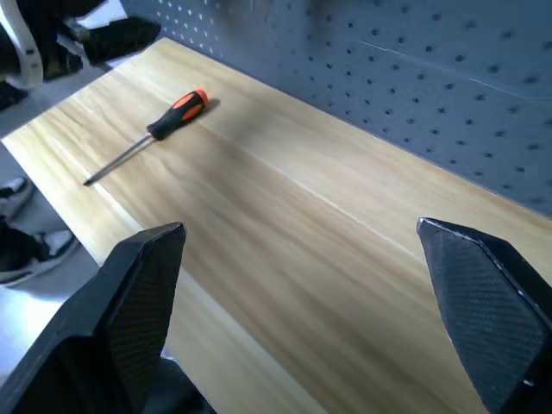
Between pixel (289, 169) and pixel (146, 241), which is at greater depth?
(A) pixel (146, 241)
(B) pixel (289, 169)
B
Depth of pixel (73, 170) from the viewer?
(A) 156 millimetres
(B) 257 millimetres
(C) 424 millimetres
(D) 95 millimetres
C
Work out how far pixel (236, 391) is from the camera's viewpoint.
(A) 172 millimetres
(B) 374 millimetres
(C) 254 millimetres
C
